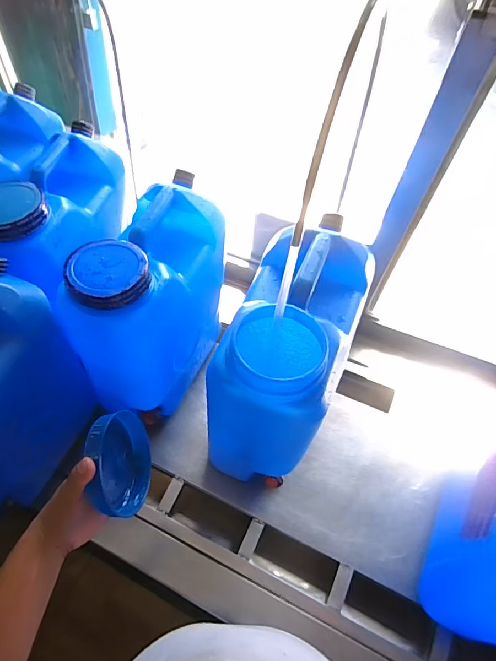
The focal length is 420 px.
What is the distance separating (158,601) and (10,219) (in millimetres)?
1240

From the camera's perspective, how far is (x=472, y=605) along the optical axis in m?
0.643

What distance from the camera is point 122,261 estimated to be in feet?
1.955

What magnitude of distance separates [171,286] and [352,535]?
588mm

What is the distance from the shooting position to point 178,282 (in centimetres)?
65.8

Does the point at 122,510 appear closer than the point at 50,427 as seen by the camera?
Yes

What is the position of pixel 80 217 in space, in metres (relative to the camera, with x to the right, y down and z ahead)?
(-0.307, -0.199, 0.743)

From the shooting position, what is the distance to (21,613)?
1.202ft

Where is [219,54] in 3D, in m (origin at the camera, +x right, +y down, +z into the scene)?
(-0.154, -1.207, 2.007)

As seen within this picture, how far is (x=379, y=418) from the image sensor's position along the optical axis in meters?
0.972

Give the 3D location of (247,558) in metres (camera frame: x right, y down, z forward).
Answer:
(-0.005, 0.444, 0.769)

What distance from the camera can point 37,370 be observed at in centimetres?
63.5

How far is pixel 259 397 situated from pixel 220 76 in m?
1.748

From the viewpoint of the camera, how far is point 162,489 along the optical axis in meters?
0.836

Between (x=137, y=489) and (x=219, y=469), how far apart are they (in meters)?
0.329

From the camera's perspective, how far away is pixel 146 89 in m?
1.840

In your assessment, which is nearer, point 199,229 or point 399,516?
point 199,229

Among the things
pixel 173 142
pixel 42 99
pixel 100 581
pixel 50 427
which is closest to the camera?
pixel 50 427

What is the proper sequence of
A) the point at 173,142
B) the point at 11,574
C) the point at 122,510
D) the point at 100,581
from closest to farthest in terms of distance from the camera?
1. the point at 11,574
2. the point at 122,510
3. the point at 100,581
4. the point at 173,142

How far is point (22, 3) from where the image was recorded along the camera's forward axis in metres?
1.280

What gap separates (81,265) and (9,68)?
33.09 inches

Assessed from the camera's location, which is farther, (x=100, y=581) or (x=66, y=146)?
(x=100, y=581)

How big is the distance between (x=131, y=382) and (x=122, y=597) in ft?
3.134
